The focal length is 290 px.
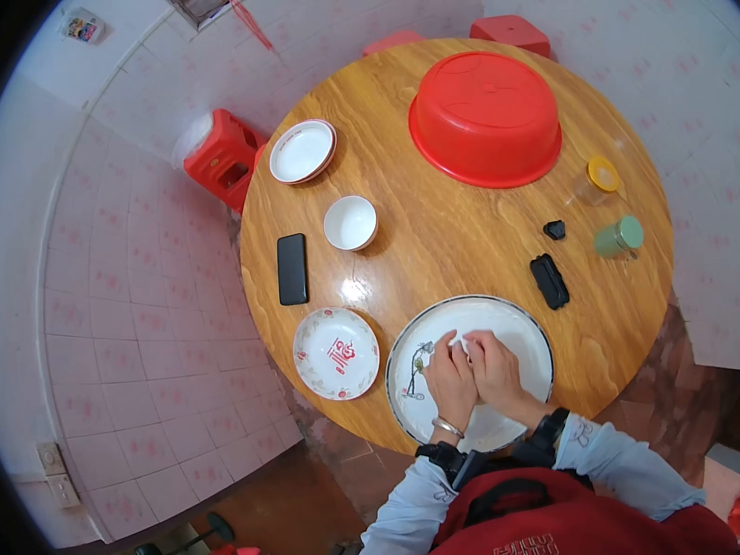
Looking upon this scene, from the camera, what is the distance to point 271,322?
0.685 metres

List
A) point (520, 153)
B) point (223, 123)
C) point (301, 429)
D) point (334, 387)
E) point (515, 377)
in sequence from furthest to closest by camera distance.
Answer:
point (301, 429), point (223, 123), point (334, 387), point (520, 153), point (515, 377)

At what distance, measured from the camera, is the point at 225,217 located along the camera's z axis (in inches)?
70.38

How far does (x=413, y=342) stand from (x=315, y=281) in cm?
26.3

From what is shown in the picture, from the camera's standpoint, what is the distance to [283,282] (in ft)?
2.226

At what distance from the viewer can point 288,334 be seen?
670 mm

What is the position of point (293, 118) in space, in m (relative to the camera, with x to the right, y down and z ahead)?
(-0.253, -0.499, 0.781)

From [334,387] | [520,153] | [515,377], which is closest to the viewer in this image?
[515,377]

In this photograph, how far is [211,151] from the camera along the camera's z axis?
1183mm

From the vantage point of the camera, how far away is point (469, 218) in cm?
57.8

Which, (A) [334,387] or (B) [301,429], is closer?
(A) [334,387]

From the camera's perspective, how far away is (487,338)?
0.373 m

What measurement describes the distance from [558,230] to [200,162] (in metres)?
1.543

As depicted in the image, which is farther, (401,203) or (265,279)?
(265,279)

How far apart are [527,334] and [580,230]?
276mm

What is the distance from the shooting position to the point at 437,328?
1.818 feet

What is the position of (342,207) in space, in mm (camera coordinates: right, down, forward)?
(-59, -146, 583)

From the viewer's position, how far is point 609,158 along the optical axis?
507mm

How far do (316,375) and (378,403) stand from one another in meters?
0.153

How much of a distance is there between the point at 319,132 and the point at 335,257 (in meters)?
0.341

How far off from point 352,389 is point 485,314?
0.322 metres

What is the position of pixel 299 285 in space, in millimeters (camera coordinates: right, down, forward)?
(-165, 18, 658)

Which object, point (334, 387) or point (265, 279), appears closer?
point (334, 387)
